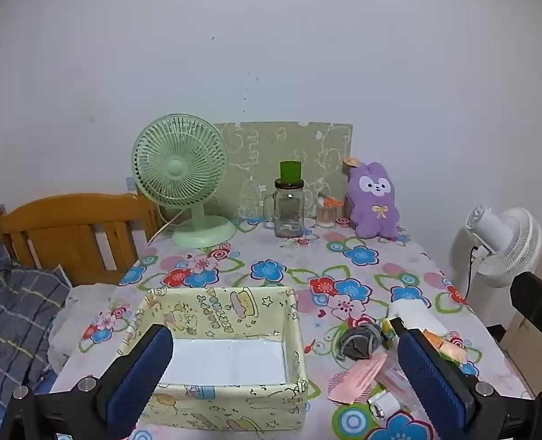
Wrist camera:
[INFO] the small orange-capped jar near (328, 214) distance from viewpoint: 729 millimetres.
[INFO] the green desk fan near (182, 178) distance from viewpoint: 540 millimetres.
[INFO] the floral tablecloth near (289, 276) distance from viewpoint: 523 millimetres.
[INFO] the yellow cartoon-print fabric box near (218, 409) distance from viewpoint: 208 millimetres.
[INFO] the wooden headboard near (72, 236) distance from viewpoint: 799 millimetres.
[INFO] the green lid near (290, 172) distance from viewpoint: 640 millimetres.
